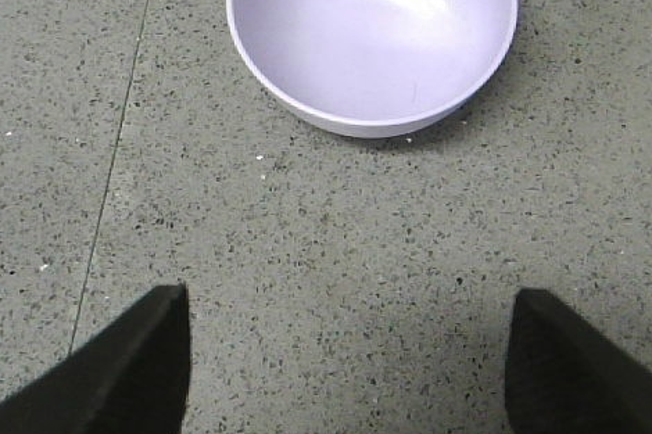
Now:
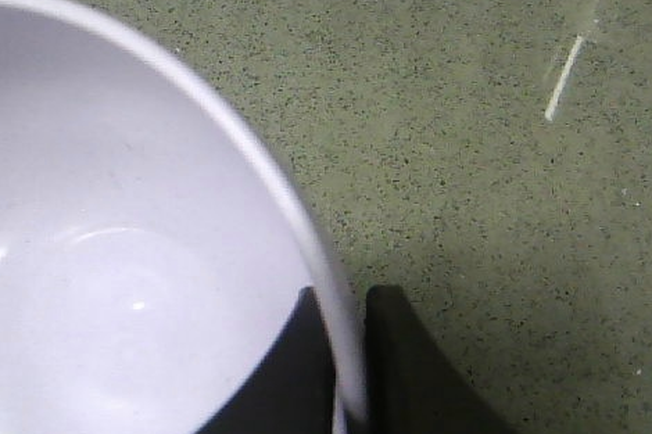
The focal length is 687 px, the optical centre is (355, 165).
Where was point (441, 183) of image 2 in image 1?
[576, 61]
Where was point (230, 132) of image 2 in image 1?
moved
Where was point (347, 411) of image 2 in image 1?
on the gripper
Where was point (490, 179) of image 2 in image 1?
[635, 62]
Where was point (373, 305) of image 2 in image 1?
on the gripper
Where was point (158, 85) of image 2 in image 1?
moved
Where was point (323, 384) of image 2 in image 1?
on the gripper
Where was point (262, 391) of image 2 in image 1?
on the gripper
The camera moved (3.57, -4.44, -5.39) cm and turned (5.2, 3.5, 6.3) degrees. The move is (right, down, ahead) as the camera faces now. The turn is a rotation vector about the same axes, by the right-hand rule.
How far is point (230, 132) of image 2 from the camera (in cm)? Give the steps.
Same point in image 1: it moved, so can't triangulate
Depth by eye ≈ 11.1 cm
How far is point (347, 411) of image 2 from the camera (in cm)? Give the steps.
Same point in image 1: it moves with the camera, so can't triangulate
Depth by eye ≈ 9.7 cm
